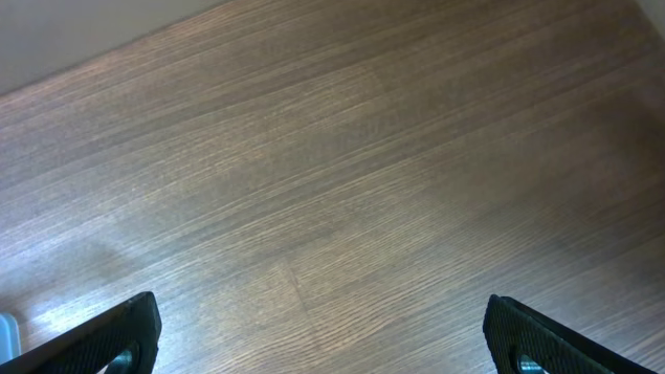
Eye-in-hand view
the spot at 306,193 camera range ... 0.344m
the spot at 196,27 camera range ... 0.376m
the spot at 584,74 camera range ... 0.377m
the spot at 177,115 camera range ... 0.356m
